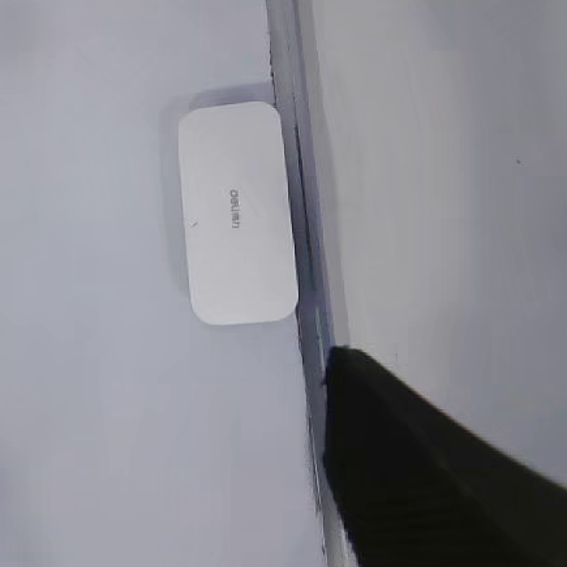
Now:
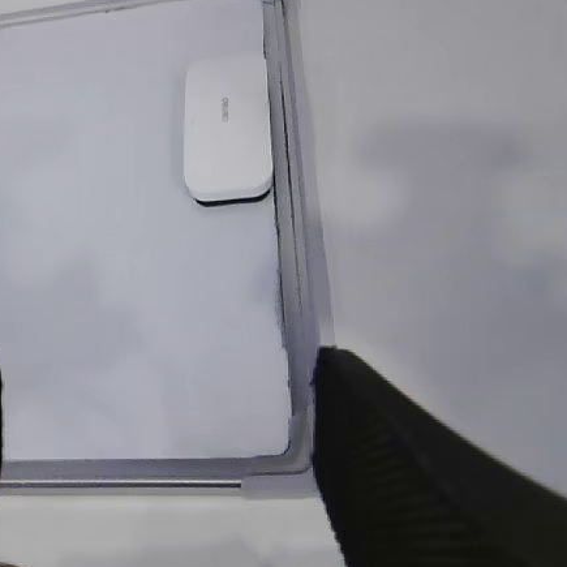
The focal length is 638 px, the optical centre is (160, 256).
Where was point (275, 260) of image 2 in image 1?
[301, 398]
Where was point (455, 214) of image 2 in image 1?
[505, 337]
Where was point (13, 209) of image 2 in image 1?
out of view
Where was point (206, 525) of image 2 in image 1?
out of view
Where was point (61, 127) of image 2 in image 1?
[24, 191]
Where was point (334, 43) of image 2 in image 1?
[362, 64]
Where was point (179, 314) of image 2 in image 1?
[198, 464]
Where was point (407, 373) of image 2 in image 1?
hidden
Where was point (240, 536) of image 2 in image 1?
out of view
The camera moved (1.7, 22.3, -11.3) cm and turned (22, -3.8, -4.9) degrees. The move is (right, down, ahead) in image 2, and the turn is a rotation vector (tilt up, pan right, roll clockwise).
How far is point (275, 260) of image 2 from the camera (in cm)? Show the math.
Match in image 1: (301, 398)
Lens distortion: small
Without the rotation = (301, 398) rotated by (-22, 3.8, 4.9) degrees = (351, 719)
Shift in y = 719 - 260 = 459 px
Pixels from centre = 719 - 256 = 463 px
Depth = (focal length × move down - pixels from centre × move ahead) / shift = (638 × 22.3 - 463 × (-11.3)) / 459 = (14227.4 - (-5231.9)) / 459 = 19459.3 / 459 = 42.4 cm
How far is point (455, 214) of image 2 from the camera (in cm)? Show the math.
Match in image 1: (505, 337)
Lens distortion: small
Without the rotation = (505, 337) rotated by (-22, 3.8, 4.9) degrees = (599, 663)
Shift in y = 663 - 214 = 449 px
Pixels from centre = 663 - 256 = 407 px
Depth = (focal length × move down - pixels from centre × move ahead) / shift = (638 × 22.3 - 407 × (-11.3)) / 449 = (14227.4 - (-4599.1)) / 449 = 18826.5 / 449 = 41.9 cm
